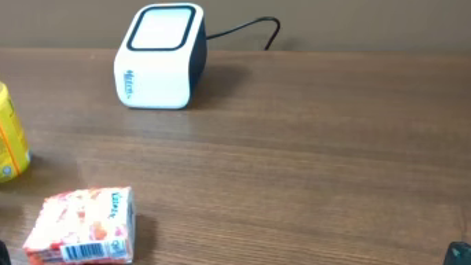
Suppose the fingers open to 3.2cm. Is the snack packet too wide to slip between them? (yes/no)
Yes.
Does the snack packet need moving right or left to be centred horizontally in the frame?
Right.
